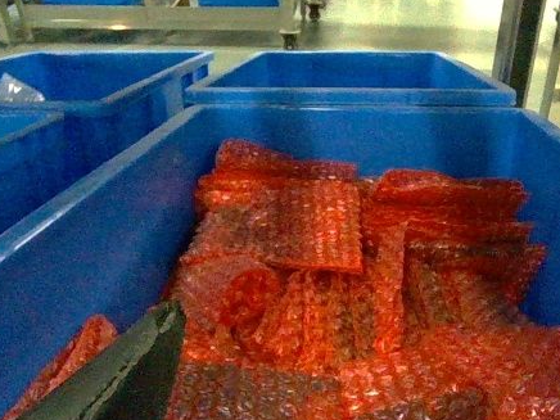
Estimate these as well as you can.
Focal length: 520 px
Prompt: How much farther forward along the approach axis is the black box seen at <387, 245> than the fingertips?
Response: not found

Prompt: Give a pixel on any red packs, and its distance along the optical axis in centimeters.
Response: <360, 333>, 31.7 cm

